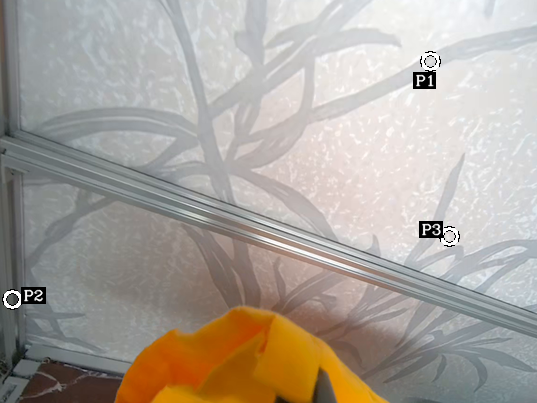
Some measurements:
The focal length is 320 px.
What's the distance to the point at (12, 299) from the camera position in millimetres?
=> 553
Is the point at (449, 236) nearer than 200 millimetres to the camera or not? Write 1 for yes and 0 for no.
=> 0
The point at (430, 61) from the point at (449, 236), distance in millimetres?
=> 265
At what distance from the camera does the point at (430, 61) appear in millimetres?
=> 361
